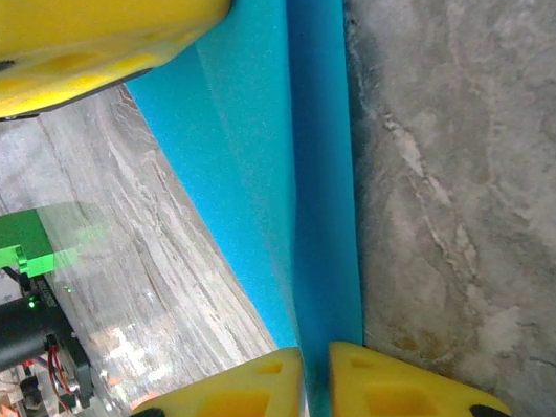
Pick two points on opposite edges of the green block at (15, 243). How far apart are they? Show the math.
Physical size ≈ 4.4 cm
Edges: (15, 213), (15, 265)
Size in pixels = 265 − 213 = 52 px
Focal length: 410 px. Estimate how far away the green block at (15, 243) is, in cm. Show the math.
Distance from the camera = focal length × physical size / size in pixels = 410 × 4.4 / 52 = 34.7 cm
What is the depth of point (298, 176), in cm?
8.1
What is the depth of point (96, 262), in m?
0.24
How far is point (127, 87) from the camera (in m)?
0.14
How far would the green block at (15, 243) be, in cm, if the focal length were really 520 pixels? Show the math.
Distance from the camera = focal length × physical size / size in pixels = 520 × 4.4 / 52 = 44.0 cm
